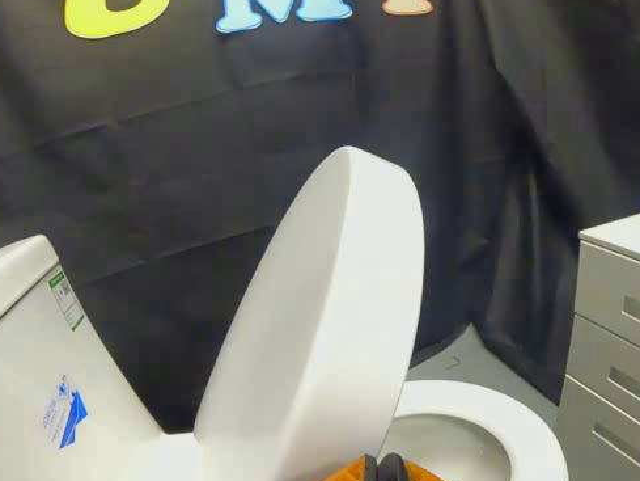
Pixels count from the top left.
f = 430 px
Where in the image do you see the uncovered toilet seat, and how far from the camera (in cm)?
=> (517, 452), 30.9 centimetres
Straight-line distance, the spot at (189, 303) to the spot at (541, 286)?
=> ~87.7 centimetres
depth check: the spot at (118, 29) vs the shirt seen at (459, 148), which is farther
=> The camera can't see the shirt from here.
